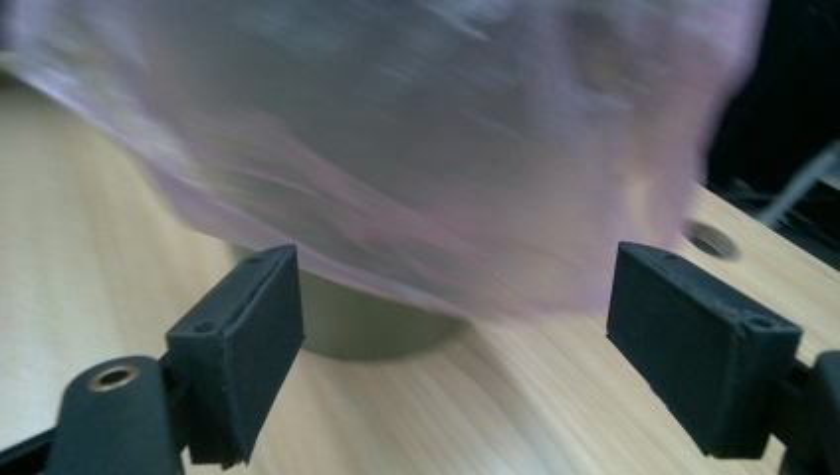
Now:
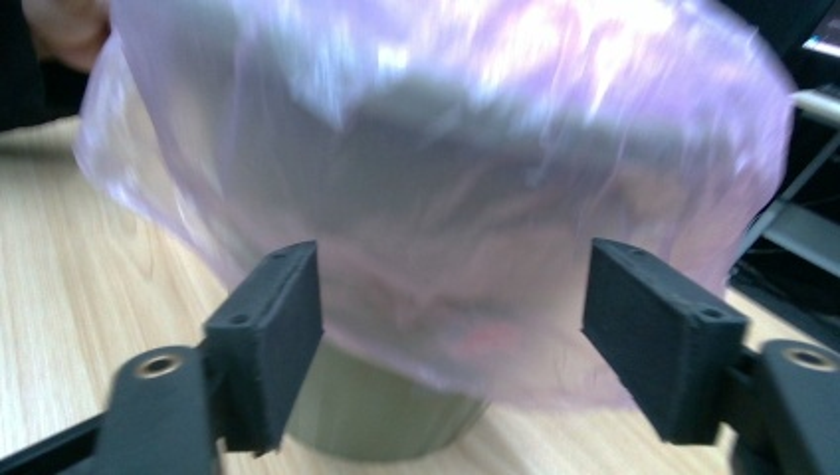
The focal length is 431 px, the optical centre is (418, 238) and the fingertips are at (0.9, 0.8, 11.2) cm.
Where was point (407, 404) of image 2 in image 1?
[387, 313]
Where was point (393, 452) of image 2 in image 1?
[375, 351]
